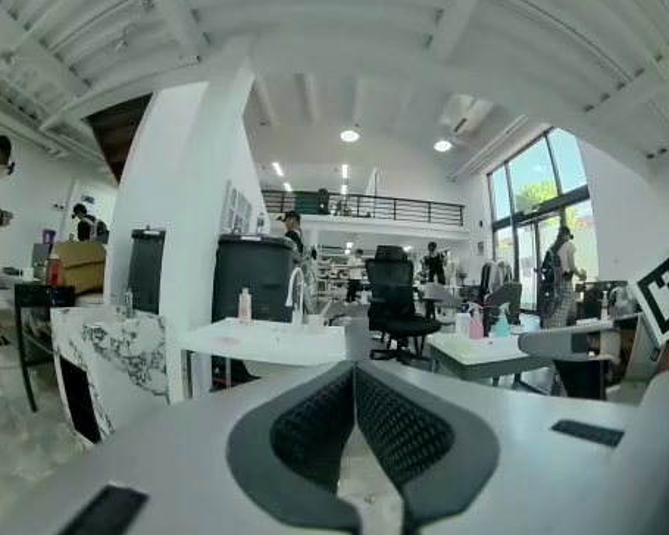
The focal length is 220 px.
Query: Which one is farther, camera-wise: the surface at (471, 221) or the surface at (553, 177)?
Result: The surface at (471, 221).
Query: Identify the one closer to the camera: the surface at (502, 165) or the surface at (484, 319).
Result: The surface at (484, 319).
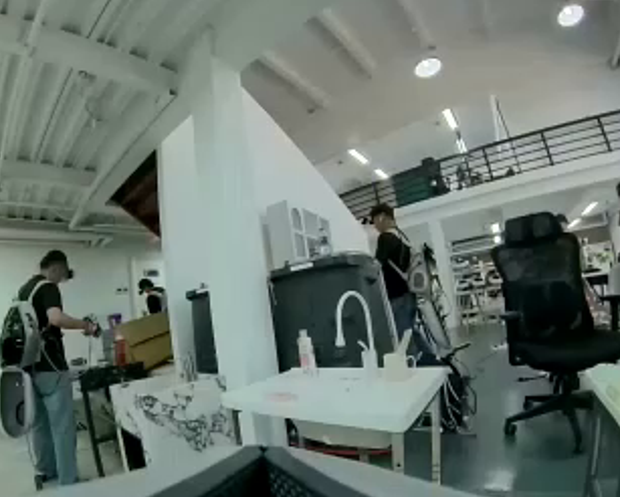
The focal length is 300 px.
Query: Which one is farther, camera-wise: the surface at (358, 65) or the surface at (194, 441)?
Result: The surface at (358, 65).
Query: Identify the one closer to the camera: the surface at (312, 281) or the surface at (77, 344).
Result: The surface at (312, 281).
